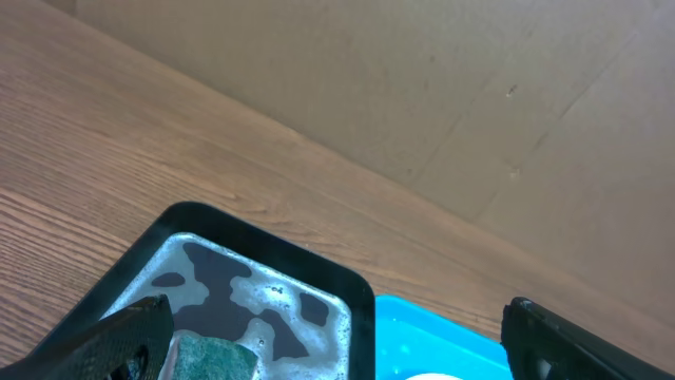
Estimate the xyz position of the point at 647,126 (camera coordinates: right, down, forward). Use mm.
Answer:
(509, -108, 561)

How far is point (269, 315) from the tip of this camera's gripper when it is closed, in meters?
0.197

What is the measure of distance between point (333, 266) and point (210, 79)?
450 mm

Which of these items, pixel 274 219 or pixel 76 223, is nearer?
pixel 76 223

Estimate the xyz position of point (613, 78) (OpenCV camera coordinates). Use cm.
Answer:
(43.2, -17.8, 53.4)

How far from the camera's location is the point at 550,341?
7.5 cm

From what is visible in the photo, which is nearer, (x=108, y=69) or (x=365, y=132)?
(x=108, y=69)

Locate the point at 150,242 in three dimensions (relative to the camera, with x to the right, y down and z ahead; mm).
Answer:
(-145, 39, 262)

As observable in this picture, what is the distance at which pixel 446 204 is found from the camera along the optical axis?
2.165 feet

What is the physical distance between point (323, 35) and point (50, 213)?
439mm

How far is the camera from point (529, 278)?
0.588 m

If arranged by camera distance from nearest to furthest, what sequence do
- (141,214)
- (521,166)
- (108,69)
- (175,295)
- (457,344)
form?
(175,295)
(141,214)
(457,344)
(108,69)
(521,166)

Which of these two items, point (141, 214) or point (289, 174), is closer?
point (141, 214)

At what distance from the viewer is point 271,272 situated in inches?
12.11

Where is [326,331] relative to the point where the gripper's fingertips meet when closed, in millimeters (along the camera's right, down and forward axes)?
(-10, 84, 192)

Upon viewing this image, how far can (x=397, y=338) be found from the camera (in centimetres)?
32.6

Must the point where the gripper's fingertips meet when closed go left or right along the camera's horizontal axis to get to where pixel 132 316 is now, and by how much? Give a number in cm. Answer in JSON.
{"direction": "left", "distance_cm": 4.6}

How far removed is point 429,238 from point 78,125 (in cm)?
46.9

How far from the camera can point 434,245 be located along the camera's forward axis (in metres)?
0.516

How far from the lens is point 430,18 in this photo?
1.711 feet

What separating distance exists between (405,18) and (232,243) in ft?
1.414

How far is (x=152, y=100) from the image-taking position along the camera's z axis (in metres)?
0.464

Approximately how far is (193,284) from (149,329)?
0.194m

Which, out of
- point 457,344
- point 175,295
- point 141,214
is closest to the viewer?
point 175,295

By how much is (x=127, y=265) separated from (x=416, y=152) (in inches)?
19.49

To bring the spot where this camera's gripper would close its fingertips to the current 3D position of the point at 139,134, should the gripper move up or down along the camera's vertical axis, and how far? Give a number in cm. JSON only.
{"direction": "up", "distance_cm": 9.9}

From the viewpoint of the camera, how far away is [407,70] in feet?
1.833
